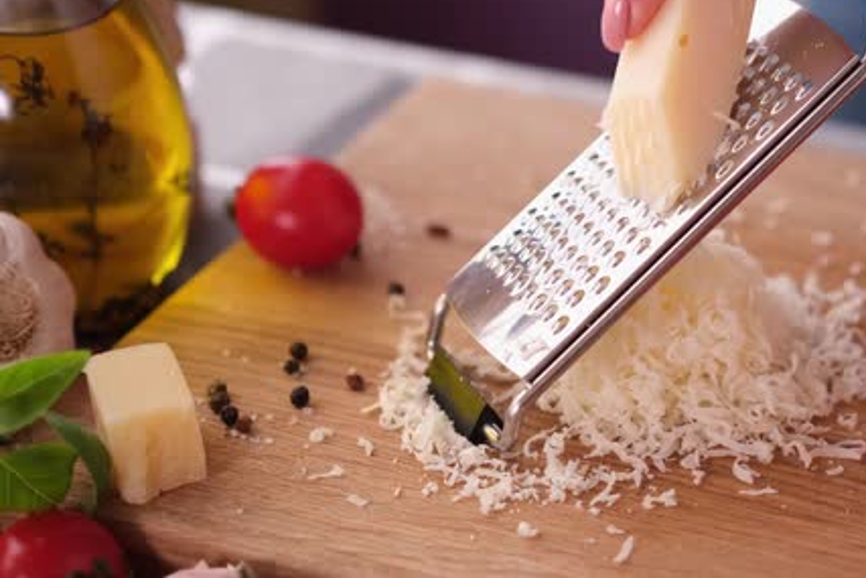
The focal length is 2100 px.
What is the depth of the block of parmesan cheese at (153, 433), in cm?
46.4
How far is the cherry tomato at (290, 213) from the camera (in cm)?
55.3
